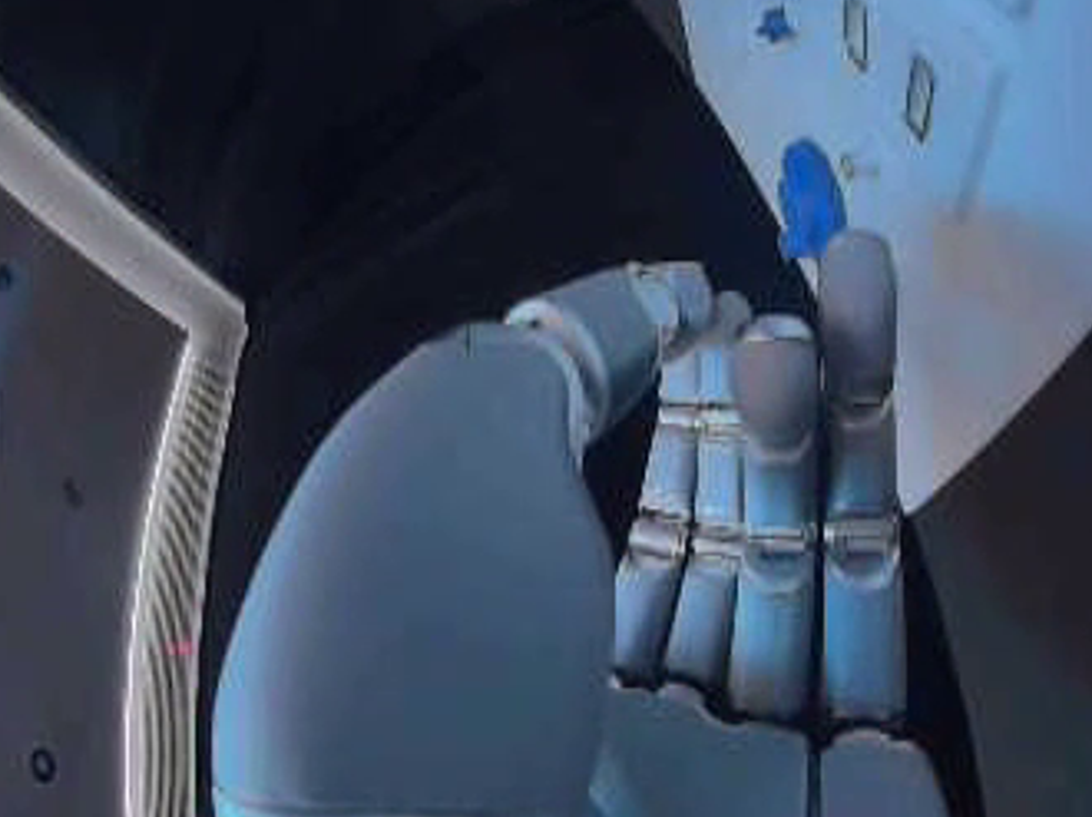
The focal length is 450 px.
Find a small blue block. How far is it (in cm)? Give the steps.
Pixel: (809, 193)
Opposite edges: (812, 143), (812, 256)
Apparent size = 256 - 143 = 113 px
Actual size: about 5.1 cm
Depth = focal length * actual size / apparent size = 450 * 5.1 / 113 = 20.3 cm
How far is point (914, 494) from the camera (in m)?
0.211
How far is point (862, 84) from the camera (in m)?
0.134
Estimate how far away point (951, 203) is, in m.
0.110
